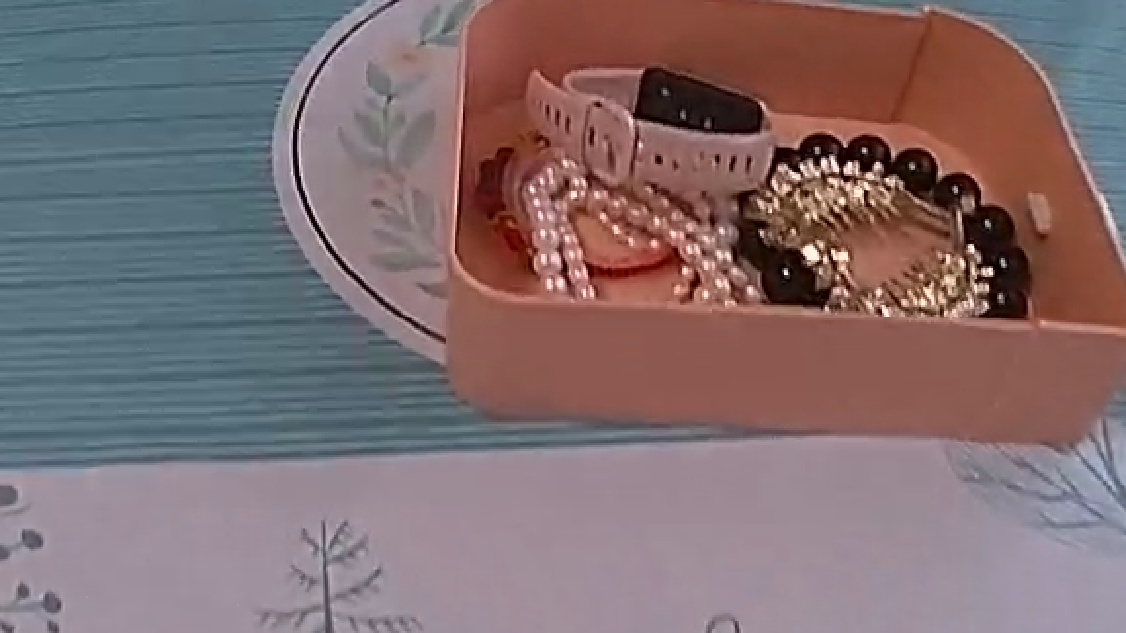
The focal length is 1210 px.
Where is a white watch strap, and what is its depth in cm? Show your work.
Location: (579, 108)
Opposite edges: (530, 79), (748, 189)
Span in the image = √((748 - 530)² + (189 - 79)²) = 244 px
True span ≈ 6.8 cm
Depth = focal length · true span / span in the image = 1210 · 6.8 / 244 = 33.7 cm
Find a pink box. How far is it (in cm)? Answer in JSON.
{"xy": [937, 81], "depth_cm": 36.5}
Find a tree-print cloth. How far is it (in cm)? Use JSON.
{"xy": [4, 575], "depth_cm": 25.4}
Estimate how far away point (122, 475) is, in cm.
27.5
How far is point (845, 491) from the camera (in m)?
0.297
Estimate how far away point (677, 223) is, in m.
0.323
